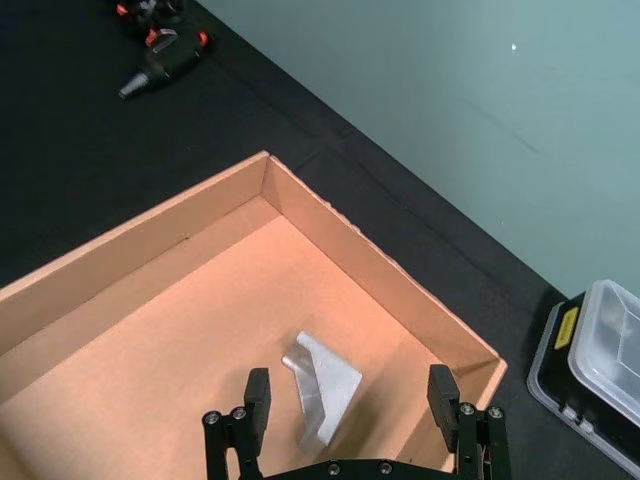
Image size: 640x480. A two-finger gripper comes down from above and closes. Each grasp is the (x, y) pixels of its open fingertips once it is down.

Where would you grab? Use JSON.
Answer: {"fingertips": [[282, 398], [361, 383]]}

